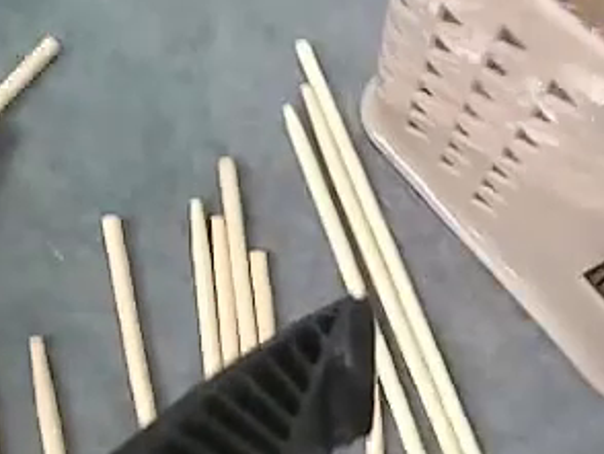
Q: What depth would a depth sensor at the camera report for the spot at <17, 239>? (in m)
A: About 0.313 m
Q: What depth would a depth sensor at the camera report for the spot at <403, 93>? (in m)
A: About 0.266 m
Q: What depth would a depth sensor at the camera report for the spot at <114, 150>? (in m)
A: About 0.320 m
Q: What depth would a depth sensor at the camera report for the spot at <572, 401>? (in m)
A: About 0.304 m
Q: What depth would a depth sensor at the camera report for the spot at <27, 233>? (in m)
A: About 0.314 m
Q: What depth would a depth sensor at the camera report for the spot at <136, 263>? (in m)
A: About 0.312 m
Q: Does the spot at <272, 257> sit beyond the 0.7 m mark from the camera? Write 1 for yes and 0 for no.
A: 0
